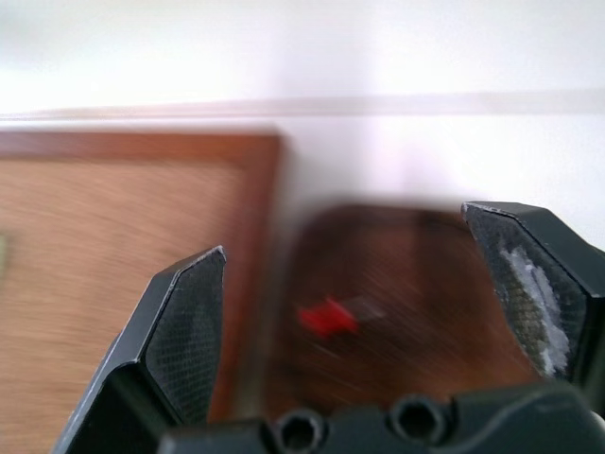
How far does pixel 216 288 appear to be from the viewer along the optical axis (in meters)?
0.094

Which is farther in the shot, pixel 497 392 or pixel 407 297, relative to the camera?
pixel 407 297

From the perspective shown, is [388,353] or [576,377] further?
[388,353]

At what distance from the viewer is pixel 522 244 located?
7.3cm

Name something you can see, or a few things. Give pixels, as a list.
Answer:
- red pushpin [326,317]

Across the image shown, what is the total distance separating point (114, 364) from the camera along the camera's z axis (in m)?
0.060

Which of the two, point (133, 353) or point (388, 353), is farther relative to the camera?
point (388, 353)

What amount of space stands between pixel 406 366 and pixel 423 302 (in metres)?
0.027

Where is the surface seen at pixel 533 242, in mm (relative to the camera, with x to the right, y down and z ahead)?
(44, 3, 70)

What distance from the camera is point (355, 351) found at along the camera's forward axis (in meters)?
0.152

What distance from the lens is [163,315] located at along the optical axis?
6.9cm

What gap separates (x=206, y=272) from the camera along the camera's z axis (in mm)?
90

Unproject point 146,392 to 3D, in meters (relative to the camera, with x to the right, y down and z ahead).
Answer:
(-0.026, 0.028, 0.063)

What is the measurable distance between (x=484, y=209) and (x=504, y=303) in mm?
23

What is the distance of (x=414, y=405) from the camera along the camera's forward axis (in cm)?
5.5

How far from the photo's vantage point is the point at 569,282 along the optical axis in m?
0.061
